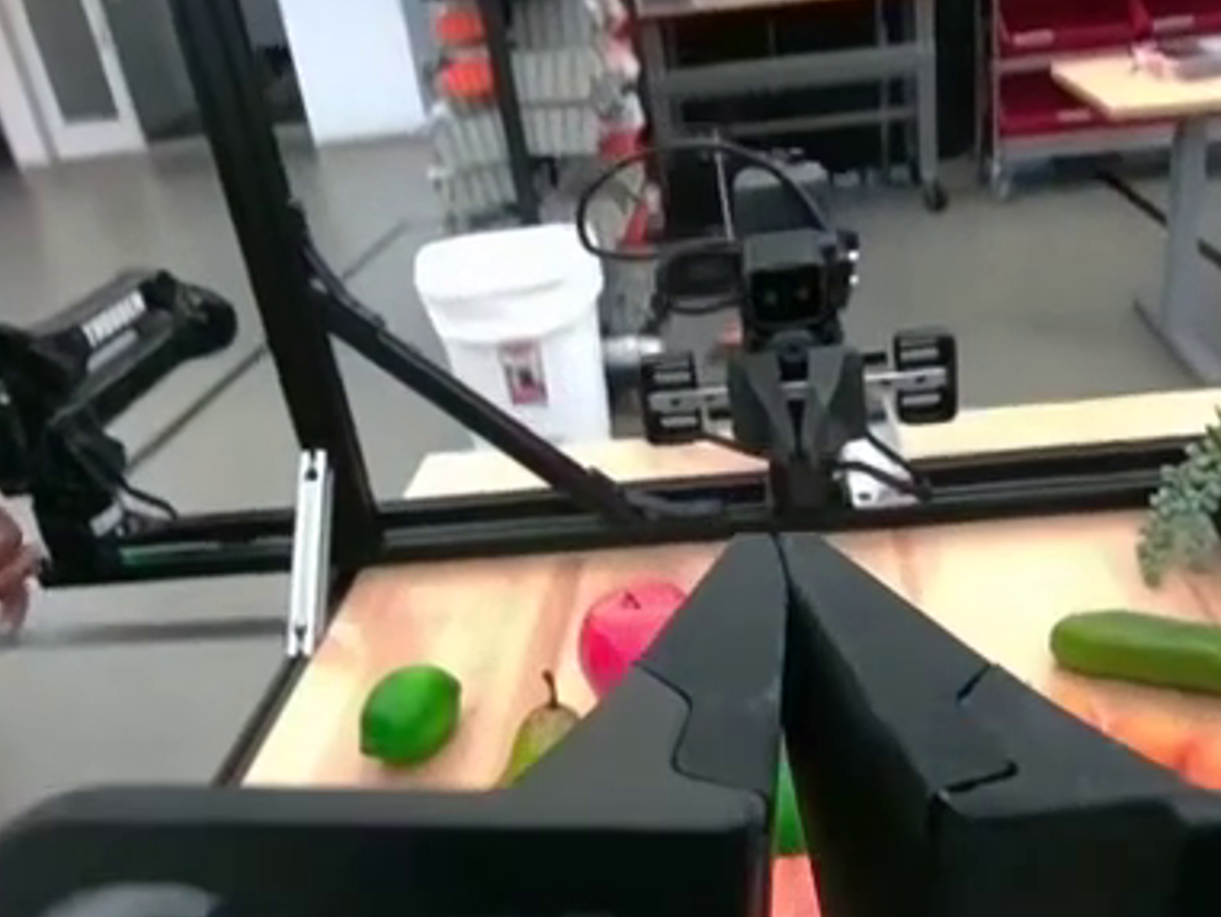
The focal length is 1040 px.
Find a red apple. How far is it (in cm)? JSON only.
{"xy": [626, 617], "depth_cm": 60.7}
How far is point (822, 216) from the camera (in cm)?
59.7
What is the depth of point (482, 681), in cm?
67.9
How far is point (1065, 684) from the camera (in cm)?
60.8
